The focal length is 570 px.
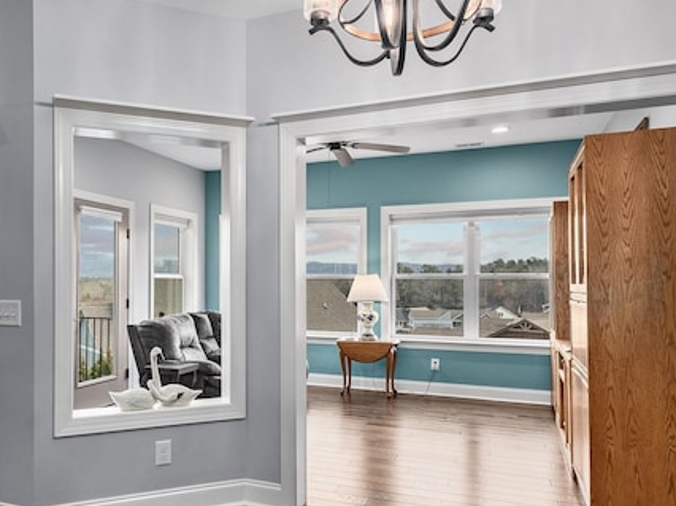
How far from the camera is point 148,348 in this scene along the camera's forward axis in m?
4.67

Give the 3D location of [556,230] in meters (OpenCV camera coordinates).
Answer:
(1.90, -0.18, 5.34)

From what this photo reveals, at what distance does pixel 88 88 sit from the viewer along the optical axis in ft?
9.37

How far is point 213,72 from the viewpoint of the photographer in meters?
3.18

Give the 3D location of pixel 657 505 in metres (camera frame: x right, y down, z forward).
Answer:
(1.56, 1.25, 2.95)

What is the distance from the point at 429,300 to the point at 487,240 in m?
0.92

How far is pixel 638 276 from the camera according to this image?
3027 millimetres

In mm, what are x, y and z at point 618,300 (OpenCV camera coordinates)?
(1390, 246, 3043)

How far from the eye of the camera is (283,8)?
3169 millimetres

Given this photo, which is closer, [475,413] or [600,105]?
[600,105]

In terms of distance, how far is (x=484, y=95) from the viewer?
9.46 feet

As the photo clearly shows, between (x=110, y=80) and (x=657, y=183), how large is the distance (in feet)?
9.15

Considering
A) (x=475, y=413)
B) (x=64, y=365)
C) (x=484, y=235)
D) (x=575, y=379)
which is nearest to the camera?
(x=64, y=365)

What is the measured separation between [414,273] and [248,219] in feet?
12.7

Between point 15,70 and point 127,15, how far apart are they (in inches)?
25.6

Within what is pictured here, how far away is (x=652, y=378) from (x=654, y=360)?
87 millimetres

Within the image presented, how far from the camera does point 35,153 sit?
2.73m

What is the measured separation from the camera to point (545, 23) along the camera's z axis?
9.36 feet

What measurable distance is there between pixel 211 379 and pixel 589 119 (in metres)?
4.03

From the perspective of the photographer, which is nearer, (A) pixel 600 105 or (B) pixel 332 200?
(A) pixel 600 105

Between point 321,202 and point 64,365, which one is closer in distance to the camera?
point 64,365

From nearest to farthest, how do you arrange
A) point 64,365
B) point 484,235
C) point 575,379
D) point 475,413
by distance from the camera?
point 64,365 < point 575,379 < point 475,413 < point 484,235

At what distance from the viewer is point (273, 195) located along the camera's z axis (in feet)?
10.3
